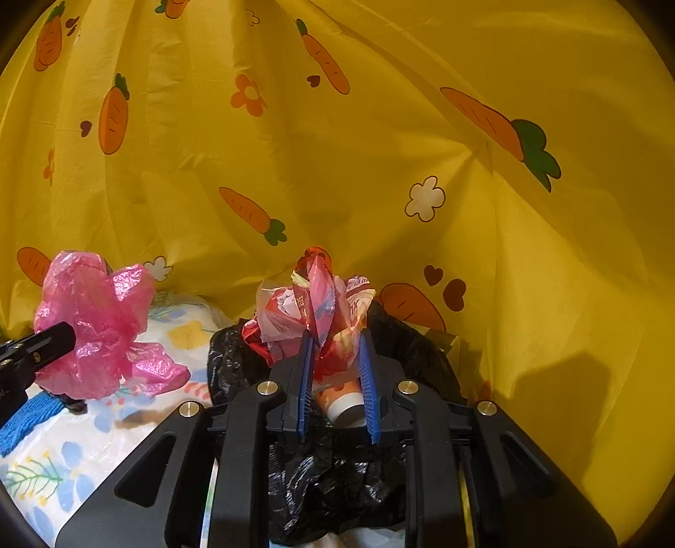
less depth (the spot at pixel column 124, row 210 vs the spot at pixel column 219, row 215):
The spot at pixel column 124, row 210.
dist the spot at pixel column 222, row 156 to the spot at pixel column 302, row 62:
238 millimetres.
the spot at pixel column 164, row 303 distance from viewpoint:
454 millimetres.
